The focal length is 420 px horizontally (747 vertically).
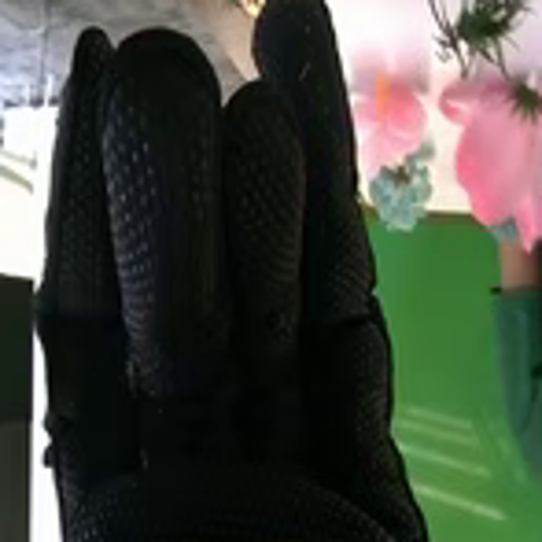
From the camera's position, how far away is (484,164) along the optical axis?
212 millimetres

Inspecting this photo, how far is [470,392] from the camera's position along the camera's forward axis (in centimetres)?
129.6

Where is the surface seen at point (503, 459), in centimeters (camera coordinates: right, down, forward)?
(67.8, 31.1, 126.4)

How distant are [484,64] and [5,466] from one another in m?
0.74

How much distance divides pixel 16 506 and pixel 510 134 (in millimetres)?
754

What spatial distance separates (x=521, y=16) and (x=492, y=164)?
4.2 cm

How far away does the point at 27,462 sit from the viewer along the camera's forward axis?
67.8cm

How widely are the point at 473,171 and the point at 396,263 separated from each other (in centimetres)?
119.8

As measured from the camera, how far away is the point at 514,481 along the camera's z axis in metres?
1.25

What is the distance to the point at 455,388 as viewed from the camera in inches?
51.48

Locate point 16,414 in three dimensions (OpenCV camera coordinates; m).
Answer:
(-0.429, 0.136, 0.667)

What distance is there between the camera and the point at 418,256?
1354mm

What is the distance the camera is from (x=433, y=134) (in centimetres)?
28.5

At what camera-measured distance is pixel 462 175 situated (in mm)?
216

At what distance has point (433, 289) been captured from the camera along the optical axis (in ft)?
4.38

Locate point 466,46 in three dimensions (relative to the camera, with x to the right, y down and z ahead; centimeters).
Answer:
(9.2, -6.0, 20.5)

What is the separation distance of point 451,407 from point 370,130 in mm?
1213

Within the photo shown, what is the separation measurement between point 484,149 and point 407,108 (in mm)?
39
